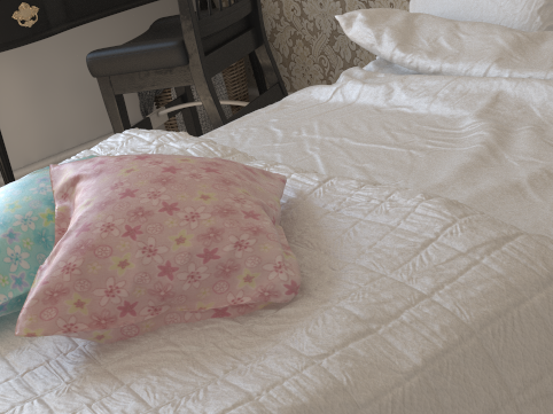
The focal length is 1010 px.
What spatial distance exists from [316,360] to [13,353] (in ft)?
1.48

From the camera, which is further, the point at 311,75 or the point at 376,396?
the point at 311,75

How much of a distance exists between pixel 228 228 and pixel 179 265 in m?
0.08

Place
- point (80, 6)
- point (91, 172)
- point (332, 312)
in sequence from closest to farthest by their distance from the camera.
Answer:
point (332, 312)
point (91, 172)
point (80, 6)

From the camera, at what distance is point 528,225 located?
138cm

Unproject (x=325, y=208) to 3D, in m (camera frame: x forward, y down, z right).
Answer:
(1.52, 0.00, 0.07)

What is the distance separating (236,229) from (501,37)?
98 cm

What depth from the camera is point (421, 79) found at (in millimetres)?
2052

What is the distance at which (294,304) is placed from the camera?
1.28 metres

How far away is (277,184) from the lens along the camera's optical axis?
5.00 feet

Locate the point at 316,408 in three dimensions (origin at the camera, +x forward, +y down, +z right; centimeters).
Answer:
(107, 21, 4)

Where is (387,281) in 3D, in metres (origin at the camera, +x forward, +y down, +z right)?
(1.24, 0.09, 0.13)

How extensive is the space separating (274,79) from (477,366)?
2181 millimetres

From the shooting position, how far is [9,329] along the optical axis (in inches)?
56.7

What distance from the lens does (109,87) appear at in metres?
3.02

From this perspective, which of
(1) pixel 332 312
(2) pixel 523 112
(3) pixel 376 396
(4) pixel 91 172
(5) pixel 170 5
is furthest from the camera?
(5) pixel 170 5

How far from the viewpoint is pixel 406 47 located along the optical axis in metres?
2.23

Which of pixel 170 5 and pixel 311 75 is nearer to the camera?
pixel 311 75

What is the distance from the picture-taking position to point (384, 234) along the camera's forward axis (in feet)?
4.44

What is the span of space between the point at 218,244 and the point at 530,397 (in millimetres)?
420

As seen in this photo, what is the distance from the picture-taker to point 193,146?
1898 millimetres

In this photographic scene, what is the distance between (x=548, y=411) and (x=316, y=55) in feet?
8.18

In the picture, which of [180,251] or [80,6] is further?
[80,6]
